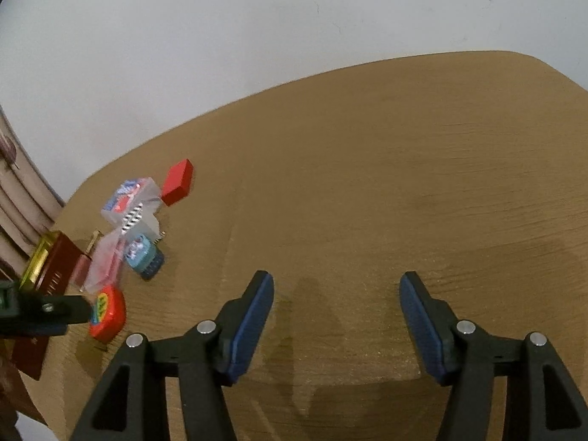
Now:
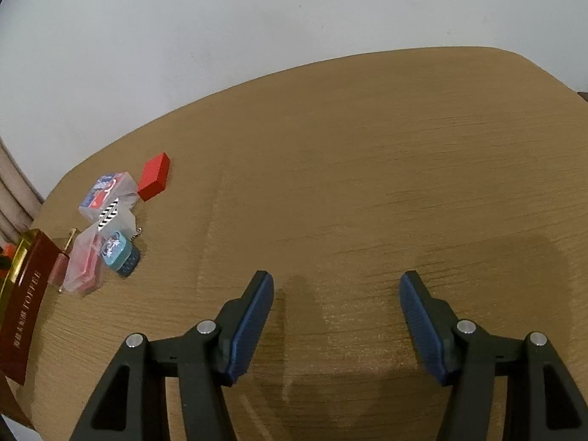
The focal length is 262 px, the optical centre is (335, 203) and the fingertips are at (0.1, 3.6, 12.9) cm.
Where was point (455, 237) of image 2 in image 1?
[463, 242]
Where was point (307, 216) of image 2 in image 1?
[321, 222]
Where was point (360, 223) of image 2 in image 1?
[371, 229]
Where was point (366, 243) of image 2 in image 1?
[377, 247]
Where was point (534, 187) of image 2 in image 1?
[545, 194]
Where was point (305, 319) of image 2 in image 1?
[313, 320]
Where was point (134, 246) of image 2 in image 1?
[158, 249]
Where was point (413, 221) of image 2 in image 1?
[424, 227]
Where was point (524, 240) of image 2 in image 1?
[532, 246]
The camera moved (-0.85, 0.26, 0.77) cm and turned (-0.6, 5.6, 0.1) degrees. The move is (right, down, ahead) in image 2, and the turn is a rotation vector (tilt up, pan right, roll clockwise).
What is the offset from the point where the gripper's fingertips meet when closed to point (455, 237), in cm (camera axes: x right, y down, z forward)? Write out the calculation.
In image 1: (463, 242)
Lens distortion: too large to triangulate
Estimated depth: about 14.9 cm
Right of the camera: about 7.4 cm
Down from the camera: about 2.1 cm
From the fingertips = (right, down, depth) - fingertips = (7.4, 2.1, 14.9) - (0.1, 3.6, 12.9) = (7.3, -1.5, 2.0) cm
Between the fingers? no
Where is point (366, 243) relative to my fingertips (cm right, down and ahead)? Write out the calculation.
In image 1: (377, 247)
Lens distortion: small
With the camera's turn undone = (377, 247) rotated by (0.6, -5.6, -0.1) degrees = (351, 244)
Shift in x = 351 - 366 = -15 px
Pixels from centre = 351 - 335 = 16 px
Depth = (focal length * move right - pixels from centre * move ahead) / shift = (262 * (-0.85) - 16 * 0.77) / (-15) = (-222.7 - 12.32) / (-15) = -235.02 / (-15) = 15.7 cm
Right of the camera = (x - centre x) * depth / focal length = (366 - 335) * 15.7 / 262 = 1.9 cm
Down from the camera = (y - centre y) * depth / focal length = (243 - 203) * 15.7 / 262 = 2.4 cm
From the fingertips = (right, down, depth) - fingertips = (1.9, 2.4, 15.7) - (0.1, 3.6, 12.9) = (1.8, -1.2, 2.8) cm
Between the fingers? no
